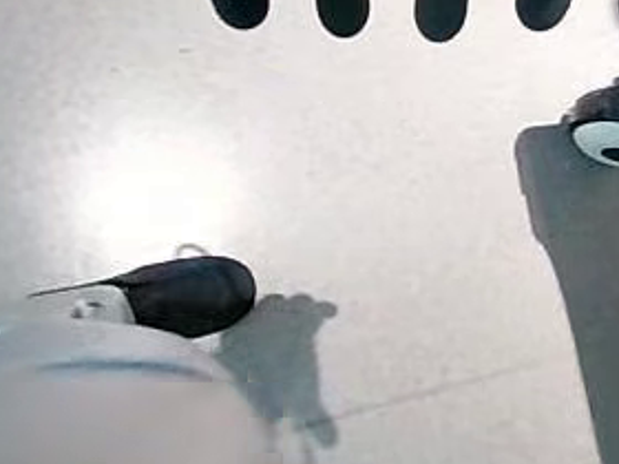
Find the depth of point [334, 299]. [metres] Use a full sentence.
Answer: The z-distance from the camera to point [334, 299] is 0.640 m.
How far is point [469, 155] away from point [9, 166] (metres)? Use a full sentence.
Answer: The straight-line distance between point [469, 155] and point [9, 166] is 0.420 m.
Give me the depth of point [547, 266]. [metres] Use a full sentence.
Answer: The distance between the lens and point [547, 266] is 0.644 m.
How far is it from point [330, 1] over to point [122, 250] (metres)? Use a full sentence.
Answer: Taking depth into account, point [330, 1] and point [122, 250] are 0.492 m apart.
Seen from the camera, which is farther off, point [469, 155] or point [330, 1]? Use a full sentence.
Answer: From the camera's viewpoint, the farther of point [469, 155] and point [330, 1] is point [469, 155].
